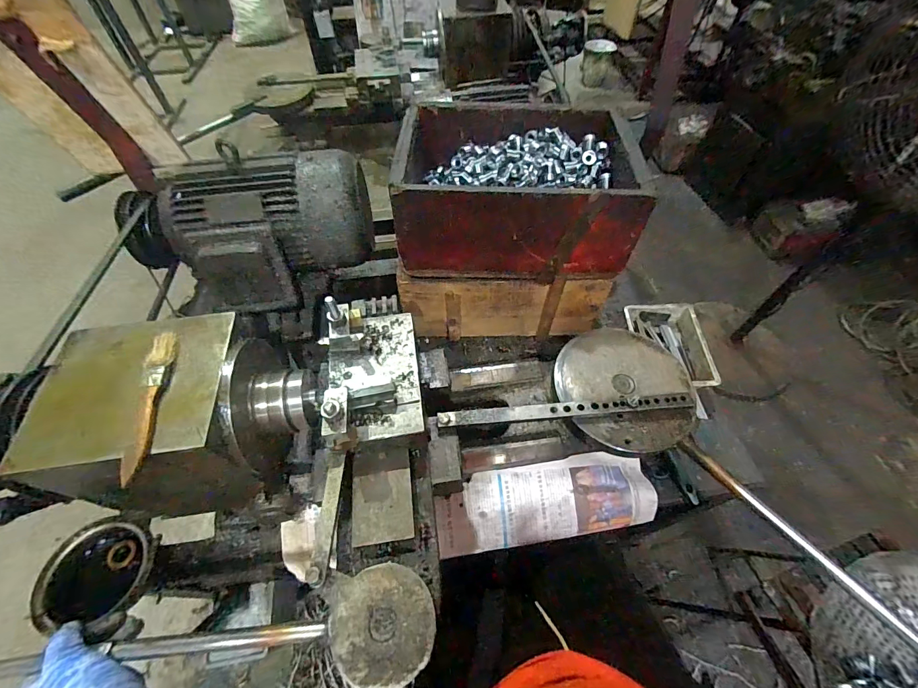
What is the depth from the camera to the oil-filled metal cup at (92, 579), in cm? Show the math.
Edges: (36, 578), (148, 578)
Real span across the view ~ 14.7 cm
Apparent span = 148 - 36 = 112 px
Focal length ~ 390 px
Depth = focal length * real span / apparent span = 390 * 14.7 / 112 = 51.2 cm
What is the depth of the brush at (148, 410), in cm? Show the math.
Edges: (168, 332), (123, 488)
Real span across the view ~ 15.1 cm
Apparent span = sqrt((168 - 123)**2 + (488 - 332)**2) = 162 px
Depth = focal length * real span / apparent span = 390 * 15.1 / 162 = 36.4 cm
